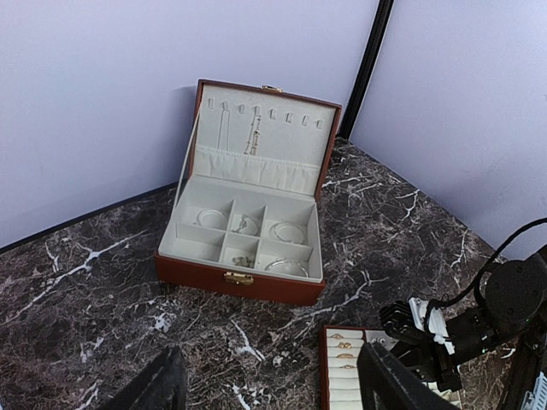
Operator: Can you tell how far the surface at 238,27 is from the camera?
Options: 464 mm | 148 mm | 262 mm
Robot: 464 mm
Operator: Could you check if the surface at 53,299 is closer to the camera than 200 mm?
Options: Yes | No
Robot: No
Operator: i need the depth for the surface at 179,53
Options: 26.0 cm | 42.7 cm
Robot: 42.7 cm
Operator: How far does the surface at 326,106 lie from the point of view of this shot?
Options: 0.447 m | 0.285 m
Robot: 0.447 m
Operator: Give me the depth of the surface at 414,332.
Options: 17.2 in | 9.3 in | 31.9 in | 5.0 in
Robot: 9.3 in
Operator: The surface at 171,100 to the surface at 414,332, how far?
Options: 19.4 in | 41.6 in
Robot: 19.4 in
